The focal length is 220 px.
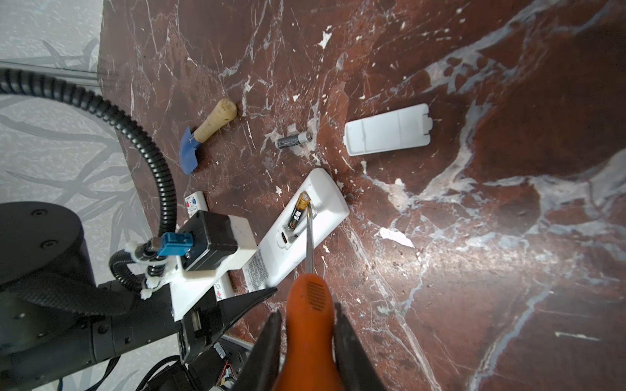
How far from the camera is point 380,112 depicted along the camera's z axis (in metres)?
0.163

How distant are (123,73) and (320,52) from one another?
1.756ft

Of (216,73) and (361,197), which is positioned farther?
(216,73)

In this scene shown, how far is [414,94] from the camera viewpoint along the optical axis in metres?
0.146

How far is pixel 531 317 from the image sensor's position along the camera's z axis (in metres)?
0.134

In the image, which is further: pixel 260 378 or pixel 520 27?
pixel 520 27

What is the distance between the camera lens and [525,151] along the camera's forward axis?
120 millimetres

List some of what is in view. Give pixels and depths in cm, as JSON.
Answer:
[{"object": "orange-handled screwdriver", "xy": [306, 301], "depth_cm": 9.2}, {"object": "seated battery", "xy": [297, 211], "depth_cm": 20.4}, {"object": "batteries", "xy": [293, 139], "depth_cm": 21.8}, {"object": "white battery cover", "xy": [388, 134], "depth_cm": 16.1}, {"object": "small blue shovel", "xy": [203, 135], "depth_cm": 29.8}]

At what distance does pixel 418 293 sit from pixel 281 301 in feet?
0.615

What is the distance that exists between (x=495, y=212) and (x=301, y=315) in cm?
13.1

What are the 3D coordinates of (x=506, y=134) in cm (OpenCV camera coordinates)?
(11.2, -3.3, 12.3)

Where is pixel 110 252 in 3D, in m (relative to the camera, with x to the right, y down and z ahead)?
(-0.558, 0.148, 0.629)

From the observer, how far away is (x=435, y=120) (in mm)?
142

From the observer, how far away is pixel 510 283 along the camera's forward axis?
0.137 metres

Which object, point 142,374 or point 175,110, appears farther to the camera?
point 142,374

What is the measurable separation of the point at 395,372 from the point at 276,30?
1.049ft

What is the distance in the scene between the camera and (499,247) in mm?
136

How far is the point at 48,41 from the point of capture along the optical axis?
539 millimetres
